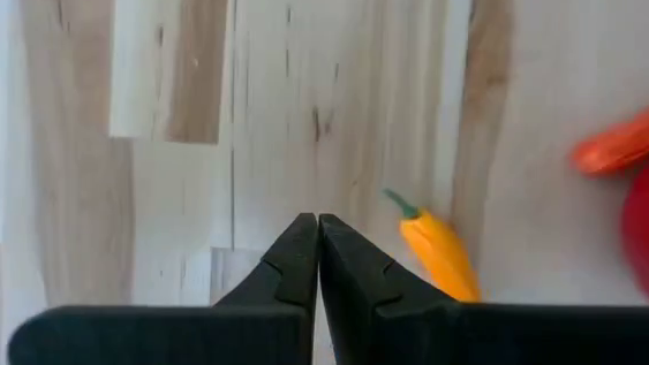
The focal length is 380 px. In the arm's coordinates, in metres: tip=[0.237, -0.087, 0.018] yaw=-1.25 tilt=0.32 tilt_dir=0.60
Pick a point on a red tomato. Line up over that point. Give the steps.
Red tomato: pixel (635, 223)
Going straight down, the gripper lands at: (320, 215)
Offset right in the picture ≈ 0.094 m
Offset up in the picture ≈ 0.001 m
Picture right, in the arm's axes = (cos(yaw), sin(yaw)) = (cos(-1.25), sin(-1.25)) = (0.315, -0.949)
Picture up, in the arm's axes = (-sin(yaw), cos(yaw)) = (0.949, 0.315)
Move = offset right * picture right + offset up * picture up = 0.094 * (0.315, -0.949) + 0.001 * (0.949, 0.315) = (0.031, -0.089) m
Goal = tip + move = (0.237, -0.087) + (0.031, -0.089) = (0.268, -0.176) m
Distance to move = sqrt(0.031^2 + (-0.089)^2) = 0.094 m
Already lined up (within 0.02 m)? 0.094 >= 0.02, so no
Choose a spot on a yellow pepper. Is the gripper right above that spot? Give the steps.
Yellow pepper: pixel (434, 241)
Going straight down, the gripper lands at: (320, 215)
Offset right in the picture ≈ 0.040 m
Offset up in the picture ≈ -0.007 m
Picture right, in the arm's axes = (cos(yaw), sin(yaw)) = (cos(-1.25), sin(-1.25)) = (0.315, -0.949)
Picture up, in the arm's axes = (-sin(yaw), cos(yaw)) = (0.949, 0.315)
Move = offset right * picture right + offset up * picture up = 0.040 * (0.315, -0.949) + (-0.007) * (0.949, 0.315) = (0.006, -0.040) m
Goal = tip + move = (0.237, -0.087) + (0.006, -0.040) = (0.243, -0.127) m
Distance to move = sqrt(0.006^2 + (-0.040)^2) = 0.040 m
Lined up (within 0.02 m)? 0.040 >= 0.02, so no
